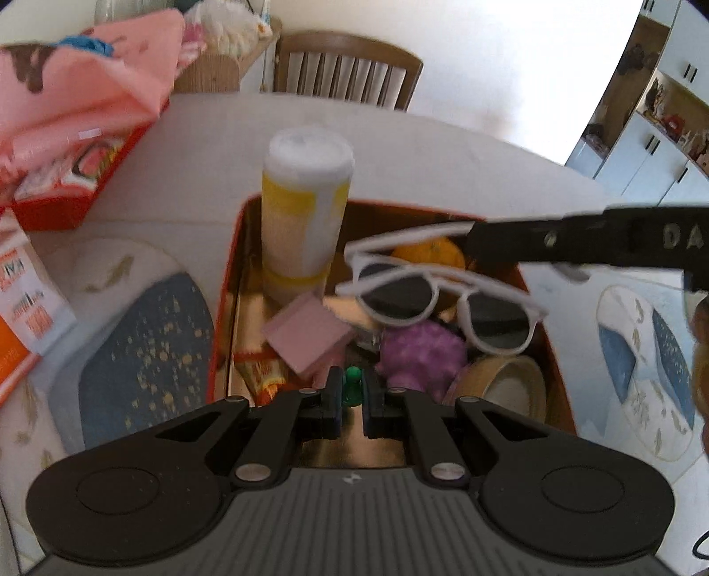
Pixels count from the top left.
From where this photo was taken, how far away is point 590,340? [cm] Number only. 26.7
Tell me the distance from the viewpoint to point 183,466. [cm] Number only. 5.7
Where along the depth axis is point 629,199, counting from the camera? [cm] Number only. 174.4
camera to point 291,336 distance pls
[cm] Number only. 18.1
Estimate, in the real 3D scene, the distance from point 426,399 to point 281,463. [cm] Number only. 5.7
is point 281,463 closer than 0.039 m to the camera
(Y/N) N
